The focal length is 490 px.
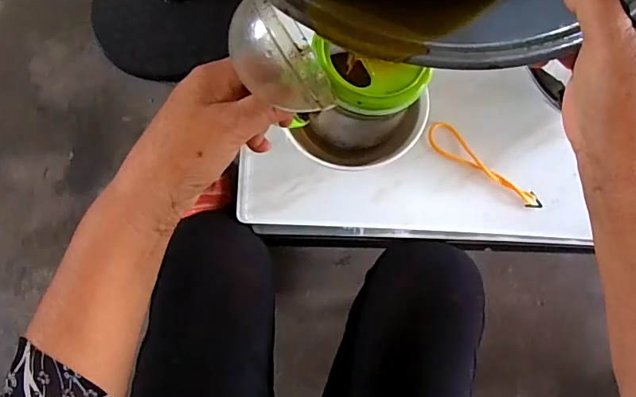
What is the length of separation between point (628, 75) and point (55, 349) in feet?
1.081

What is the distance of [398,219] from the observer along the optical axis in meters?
0.455

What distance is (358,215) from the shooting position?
0.451 meters

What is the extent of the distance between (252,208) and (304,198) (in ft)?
0.156

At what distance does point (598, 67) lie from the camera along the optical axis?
19.3cm

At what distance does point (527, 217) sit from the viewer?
47.1cm

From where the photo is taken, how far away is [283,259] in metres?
0.889

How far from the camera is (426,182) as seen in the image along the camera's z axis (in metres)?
0.463

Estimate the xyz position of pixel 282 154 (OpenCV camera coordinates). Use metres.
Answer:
(-0.033, -0.041, 0.452)

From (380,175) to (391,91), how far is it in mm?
168

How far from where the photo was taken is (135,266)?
0.273 meters

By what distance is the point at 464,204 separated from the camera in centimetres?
46.6

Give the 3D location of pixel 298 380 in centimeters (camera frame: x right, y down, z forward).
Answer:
(-4.1, 34.5, 89.3)

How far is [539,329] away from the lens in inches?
36.14

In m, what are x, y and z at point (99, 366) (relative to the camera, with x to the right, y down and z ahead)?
(-0.133, 0.096, 0.260)

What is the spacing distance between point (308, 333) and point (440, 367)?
49.4 cm
